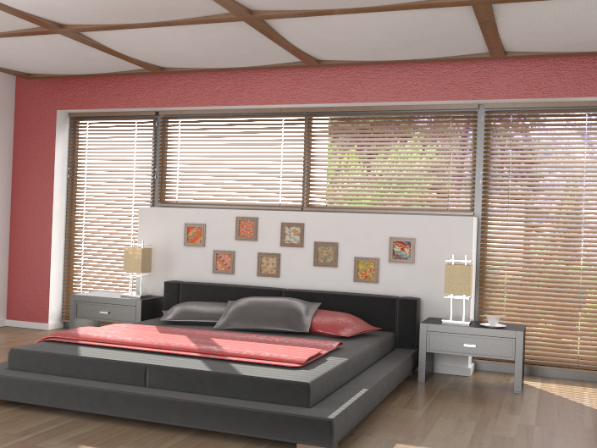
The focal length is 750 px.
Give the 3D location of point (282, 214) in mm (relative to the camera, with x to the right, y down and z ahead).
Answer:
(-135, -77, 6221)

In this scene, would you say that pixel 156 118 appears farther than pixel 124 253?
Yes

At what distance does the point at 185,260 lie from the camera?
650cm

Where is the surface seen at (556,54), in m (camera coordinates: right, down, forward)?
(1.82, -1.20, 5.39)

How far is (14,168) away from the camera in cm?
722

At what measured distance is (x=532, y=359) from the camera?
584cm

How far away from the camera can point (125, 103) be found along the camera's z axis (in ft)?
22.4

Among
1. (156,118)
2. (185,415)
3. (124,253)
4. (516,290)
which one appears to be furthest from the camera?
(156,118)

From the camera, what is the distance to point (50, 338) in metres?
4.61

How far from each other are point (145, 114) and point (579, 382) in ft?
14.2

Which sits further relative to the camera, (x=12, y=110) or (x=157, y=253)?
(x=12, y=110)

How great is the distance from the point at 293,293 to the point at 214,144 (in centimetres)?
164

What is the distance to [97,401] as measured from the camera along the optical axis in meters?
3.92

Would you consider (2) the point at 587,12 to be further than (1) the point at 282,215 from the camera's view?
No

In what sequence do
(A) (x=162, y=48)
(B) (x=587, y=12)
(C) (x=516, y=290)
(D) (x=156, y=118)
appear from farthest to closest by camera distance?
1. (D) (x=156, y=118)
2. (C) (x=516, y=290)
3. (A) (x=162, y=48)
4. (B) (x=587, y=12)

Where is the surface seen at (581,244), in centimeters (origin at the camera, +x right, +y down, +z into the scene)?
(213, 15, 575)

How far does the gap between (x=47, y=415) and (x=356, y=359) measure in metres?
1.82

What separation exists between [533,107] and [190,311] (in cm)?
305

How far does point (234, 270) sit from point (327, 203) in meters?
0.97

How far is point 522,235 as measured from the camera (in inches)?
231

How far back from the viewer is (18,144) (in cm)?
721

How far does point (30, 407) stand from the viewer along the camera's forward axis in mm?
4186

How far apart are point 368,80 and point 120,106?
7.64 feet
